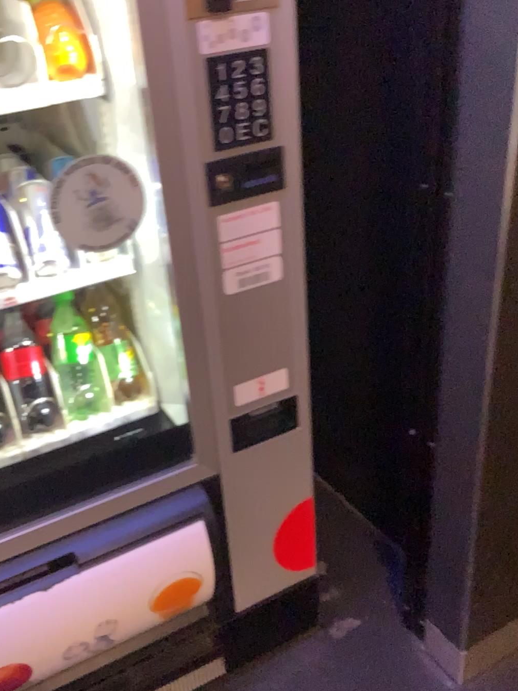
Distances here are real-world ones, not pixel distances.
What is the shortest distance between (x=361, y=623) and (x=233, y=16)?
120 centimetres

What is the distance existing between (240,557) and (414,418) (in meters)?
0.46

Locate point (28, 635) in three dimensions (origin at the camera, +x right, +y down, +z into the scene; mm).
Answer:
(-336, 421, 1205)

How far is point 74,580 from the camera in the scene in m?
1.22

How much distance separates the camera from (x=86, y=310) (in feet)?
4.91

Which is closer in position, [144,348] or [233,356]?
[233,356]

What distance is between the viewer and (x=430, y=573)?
5.17 feet

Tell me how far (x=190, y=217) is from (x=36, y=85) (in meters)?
0.28

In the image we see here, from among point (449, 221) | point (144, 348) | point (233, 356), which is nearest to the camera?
point (449, 221)

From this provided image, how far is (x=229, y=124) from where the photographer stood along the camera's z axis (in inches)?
44.6

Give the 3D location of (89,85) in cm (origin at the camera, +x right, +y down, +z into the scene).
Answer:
(-23, -36, 117)

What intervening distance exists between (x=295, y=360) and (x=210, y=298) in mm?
208

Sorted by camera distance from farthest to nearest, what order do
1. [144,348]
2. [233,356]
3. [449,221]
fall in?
1. [144,348]
2. [233,356]
3. [449,221]

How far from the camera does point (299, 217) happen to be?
49.8 inches

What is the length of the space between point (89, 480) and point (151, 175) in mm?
467

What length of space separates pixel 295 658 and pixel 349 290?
76 centimetres

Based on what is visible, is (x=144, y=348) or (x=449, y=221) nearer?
(x=449, y=221)

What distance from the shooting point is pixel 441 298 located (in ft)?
4.09

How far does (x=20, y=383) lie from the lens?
4.56 ft

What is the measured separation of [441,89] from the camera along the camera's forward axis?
110 cm

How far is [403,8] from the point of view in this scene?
1322mm

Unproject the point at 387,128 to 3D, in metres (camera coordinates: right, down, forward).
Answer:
(0.23, -0.38, 1.45)
